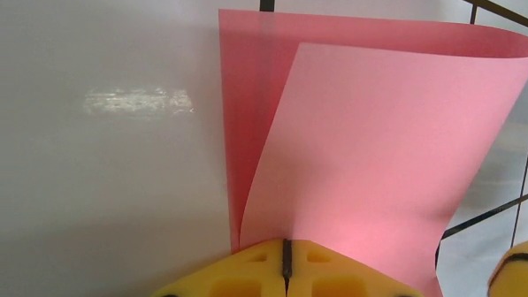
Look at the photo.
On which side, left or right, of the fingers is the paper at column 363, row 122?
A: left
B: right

B

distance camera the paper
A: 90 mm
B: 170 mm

A

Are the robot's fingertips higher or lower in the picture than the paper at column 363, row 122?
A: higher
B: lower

B

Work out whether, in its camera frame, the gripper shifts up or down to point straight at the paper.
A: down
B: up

B

